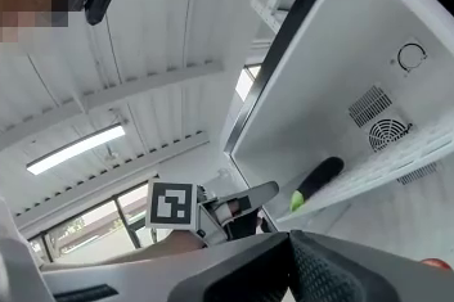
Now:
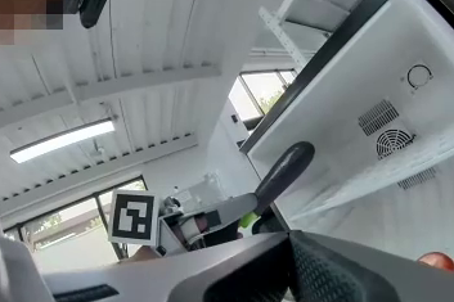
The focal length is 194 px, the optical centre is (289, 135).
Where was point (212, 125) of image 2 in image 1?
[222, 120]
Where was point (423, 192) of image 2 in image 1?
[425, 189]
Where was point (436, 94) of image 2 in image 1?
[431, 77]
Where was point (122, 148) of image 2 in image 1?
[136, 150]
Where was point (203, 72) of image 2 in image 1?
[207, 69]
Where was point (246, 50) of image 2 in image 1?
[247, 44]
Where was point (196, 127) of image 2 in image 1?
[206, 124]
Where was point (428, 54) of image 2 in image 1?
[416, 29]
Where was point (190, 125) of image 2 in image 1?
[200, 122]
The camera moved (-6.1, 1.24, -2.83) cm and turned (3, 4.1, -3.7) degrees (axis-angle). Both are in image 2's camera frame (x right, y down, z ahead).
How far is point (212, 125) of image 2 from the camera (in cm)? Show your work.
Same point in image 1: (222, 120)
Lens distortion: small
With the camera's turn undone = (222, 120) rotated by (-3, -4.1, 3.7) degrees = (207, 125)
Parallax in x = 207 - 212 = -5 px, too small to triangulate
Estimated depth ≈ 332.1 cm
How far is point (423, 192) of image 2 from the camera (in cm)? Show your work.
Same point in image 1: (425, 189)
Lens distortion: too large to triangulate
Estimated depth ≈ 36.3 cm
